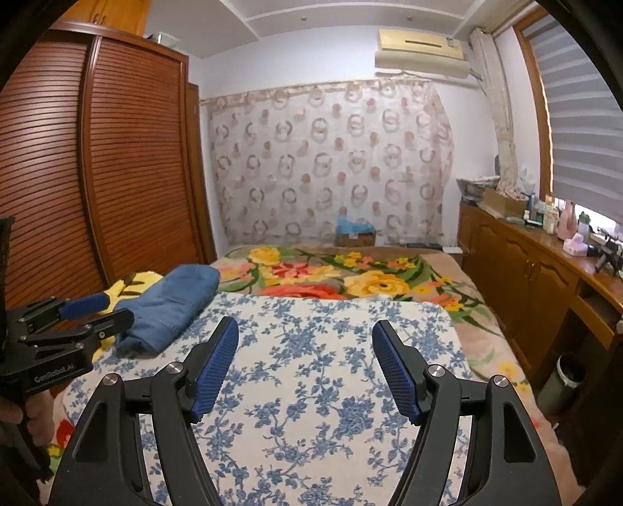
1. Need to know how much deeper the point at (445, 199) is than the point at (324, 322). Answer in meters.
1.47
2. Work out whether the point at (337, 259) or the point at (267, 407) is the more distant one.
point at (337, 259)
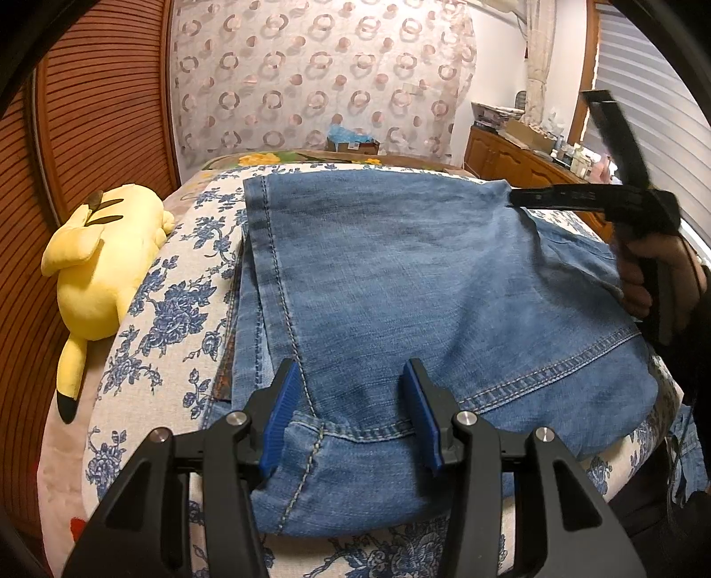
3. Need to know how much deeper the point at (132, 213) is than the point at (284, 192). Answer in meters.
0.25
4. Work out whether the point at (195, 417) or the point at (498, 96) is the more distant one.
point at (498, 96)
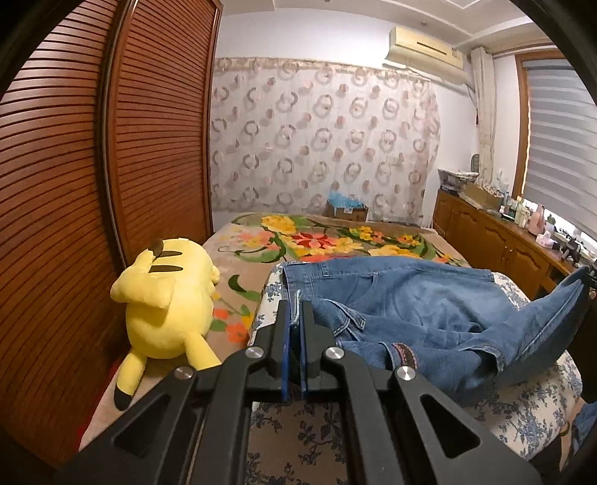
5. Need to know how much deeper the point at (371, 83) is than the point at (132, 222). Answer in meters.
1.07
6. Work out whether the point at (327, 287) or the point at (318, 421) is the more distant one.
point at (327, 287)
